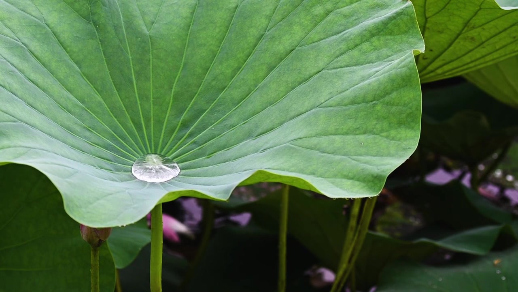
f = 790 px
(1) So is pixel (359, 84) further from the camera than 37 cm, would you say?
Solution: Yes
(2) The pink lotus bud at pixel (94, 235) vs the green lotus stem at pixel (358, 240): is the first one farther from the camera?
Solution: No
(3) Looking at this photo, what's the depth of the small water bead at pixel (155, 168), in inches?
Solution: 32.7 in
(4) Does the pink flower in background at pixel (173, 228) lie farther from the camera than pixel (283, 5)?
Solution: Yes
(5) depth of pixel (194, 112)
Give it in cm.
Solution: 91.1 cm
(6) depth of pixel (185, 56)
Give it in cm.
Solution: 93.4 cm
